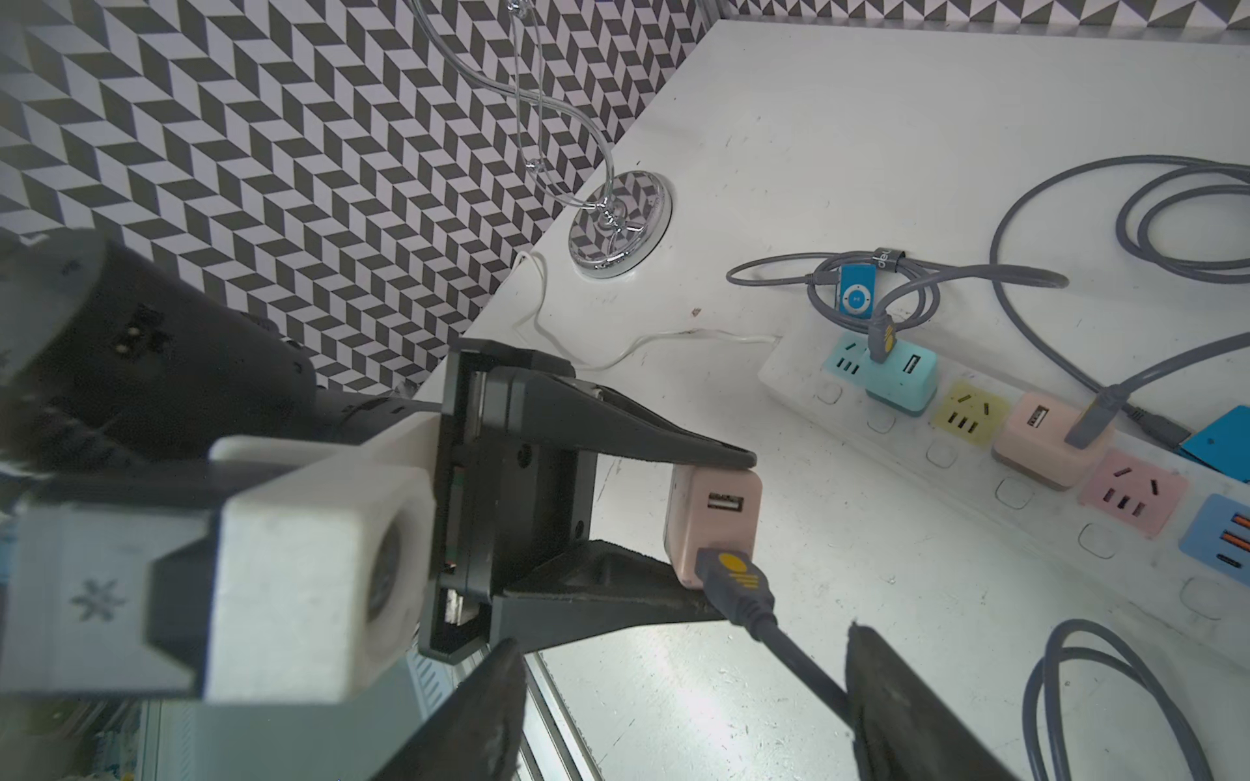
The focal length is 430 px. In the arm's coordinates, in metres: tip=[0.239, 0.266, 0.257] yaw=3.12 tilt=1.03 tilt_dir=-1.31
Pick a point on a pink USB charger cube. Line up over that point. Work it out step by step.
Pink USB charger cube: at (709, 520)
Going straight down, the gripper lands at: (819, 662)
Offset right in the picture ~ -0.004 m
Offset up in the picture ~ 0.038 m
Picture right, in the arm's axes = (cos(yaw), sin(yaw)) = (cos(3.12), sin(3.12)) = (-1.000, 0.022)
Picture up, in the arm's axes = (-sin(yaw), cos(yaw)) = (-0.022, -1.000)
Move = offset right * picture right + offset up * picture up = -0.004 * (-1.000, 0.022) + 0.038 * (-0.022, -1.000) = (0.003, -0.038) m
Goal = tip + move = (0.239, 0.266) + (0.003, -0.038) = (0.242, 0.228) m
Distance to move = sqrt(0.003**2 + (-0.038)**2) = 0.038 m
Already lined up (within 0.02 m)? 0.038 >= 0.02, so no
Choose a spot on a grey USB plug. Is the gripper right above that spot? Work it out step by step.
Grey USB plug: at (734, 586)
Going straight down, the gripper lands at: (819, 662)
Offset right in the picture ~ 0.006 m (as if seen from straight overhead; perspective puts the point's pixel left of the landing spot)
Offset up in the picture ~ 0.017 m
Picture right, in the arm's axes = (cos(yaw), sin(yaw)) = (cos(3.12), sin(3.12)) = (-1.000, 0.022)
Picture up, in the arm's axes = (-sin(yaw), cos(yaw)) = (-0.022, -1.000)
Move = offset right * picture right + offset up * picture up = 0.006 * (-1.000, 0.022) + 0.017 * (-0.022, -1.000) = (-0.006, -0.017) m
Goal = tip + move = (0.239, 0.266) + (-0.006, -0.017) = (0.233, 0.249) m
Distance to move = sqrt((-0.006)**2 + (-0.017)**2) = 0.018 m
Lined up (within 0.02 m)? 0.018 < 0.02, so yes
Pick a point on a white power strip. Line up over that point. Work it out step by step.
White power strip: at (831, 397)
Going straight down, the gripper lands at: (819, 662)
Offset right in the picture ~ 0.039 m
Offset up in the picture ~ 0.166 m
Picture right, in the arm's axes = (cos(yaw), sin(yaw)) = (cos(3.12), sin(3.12)) = (-1.000, 0.022)
Picture up, in the arm's axes = (-sin(yaw), cos(yaw)) = (-0.022, -1.000)
Move = offset right * picture right + offset up * picture up = 0.039 * (-1.000, 0.022) + 0.166 * (-0.022, -1.000) = (-0.043, -0.165) m
Goal = tip + move = (0.239, 0.266) + (-0.043, -0.165) = (0.196, 0.101) m
Distance to move = sqrt((-0.043)**2 + (-0.165)**2) = 0.171 m
Already lined up (within 0.02 m)? 0.171 >= 0.02, so no
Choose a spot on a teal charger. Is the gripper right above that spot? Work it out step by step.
Teal charger: at (903, 381)
Going straight down, the gripper lands at: (819, 662)
Offset right in the picture ~ 0.085 m
Offset up in the picture ~ 0.154 m
Picture right, in the arm's axes = (cos(yaw), sin(yaw)) = (cos(3.12), sin(3.12)) = (-1.000, 0.022)
Picture up, in the arm's axes = (-sin(yaw), cos(yaw)) = (-0.022, -1.000)
Move = offset right * picture right + offset up * picture up = 0.085 * (-1.000, 0.022) + 0.154 * (-0.022, -1.000) = (-0.088, -0.152) m
Goal = tip + move = (0.239, 0.266) + (-0.088, -0.152) = (0.151, 0.114) m
Distance to move = sqrt((-0.088)**2 + (-0.152)**2) = 0.176 m
Lined up (within 0.02 m)? 0.176 >= 0.02, so no
